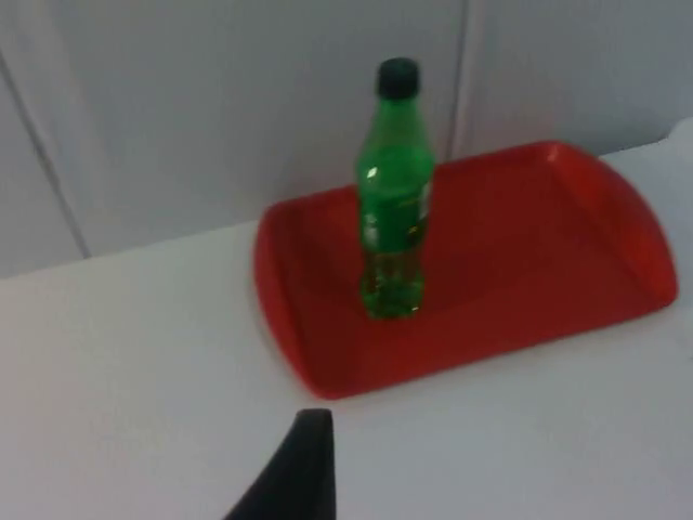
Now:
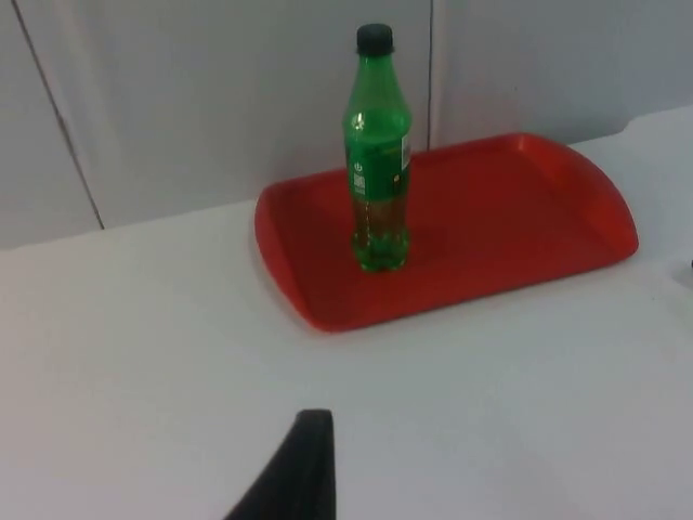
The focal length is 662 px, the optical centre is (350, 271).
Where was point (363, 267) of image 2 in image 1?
[374, 312]
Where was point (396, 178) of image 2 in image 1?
[413, 229]
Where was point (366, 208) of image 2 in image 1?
[377, 256]
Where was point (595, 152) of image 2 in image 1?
[635, 167]
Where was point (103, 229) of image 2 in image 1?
[88, 257]
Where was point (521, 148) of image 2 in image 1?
[553, 160]
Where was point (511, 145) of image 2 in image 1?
[542, 156]
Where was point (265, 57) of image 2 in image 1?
[266, 74]
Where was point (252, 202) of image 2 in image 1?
[252, 225]
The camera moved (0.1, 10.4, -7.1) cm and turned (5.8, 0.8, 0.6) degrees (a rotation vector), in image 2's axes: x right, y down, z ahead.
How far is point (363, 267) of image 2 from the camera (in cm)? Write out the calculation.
Match in image 1: (374, 312)
Lens distortion: small
Without the rotation = (374, 312) rotated by (-5.8, -0.8, -0.6) degrees = (366, 380)
Disparity in y = 380 - 267 = 113 px
Pixels from centre = 380 - 271 = 109 px
Depth = (focal length · move down - pixels from centre · move ahead) / disparity = (662 · 10.4 - 109 · (-7.1)) / 113 = (6884.8 - (-773.9)) / 113 = 7658.7 / 113 = 67.8 cm
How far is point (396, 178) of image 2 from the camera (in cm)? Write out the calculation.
Match in image 1: (413, 229)
Lens distortion: small
Without the rotation = (413, 229) rotated by (-5.8, -0.8, -0.6) degrees = (404, 295)
Disparity in y = 295 - 178 = 117 px
Pixels from centre = 295 - 271 = 24 px
Depth = (focal length · move down - pixels from centre · move ahead) / disparity = (662 · 10.4 - 24 · (-7.1)) / 117 = (6884.8 - (-170.4)) / 117 = 7055.2 / 117 = 60.3 cm
